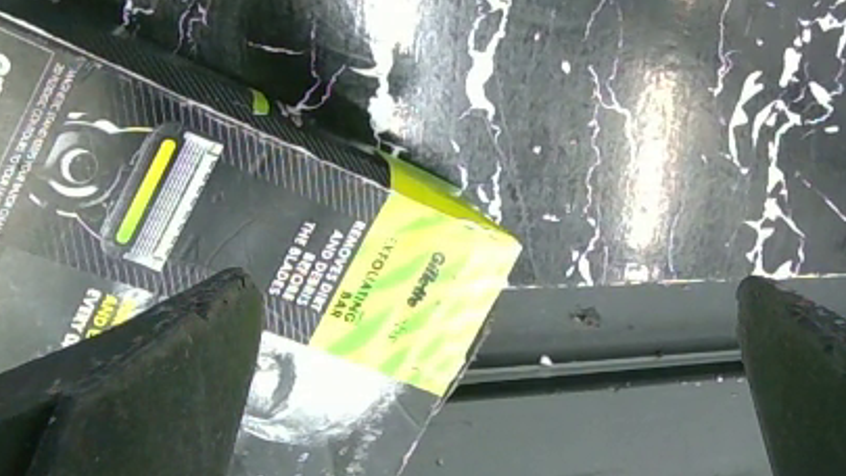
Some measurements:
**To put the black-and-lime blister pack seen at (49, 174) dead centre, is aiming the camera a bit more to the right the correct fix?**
No.

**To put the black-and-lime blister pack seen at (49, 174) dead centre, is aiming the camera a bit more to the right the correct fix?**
No.

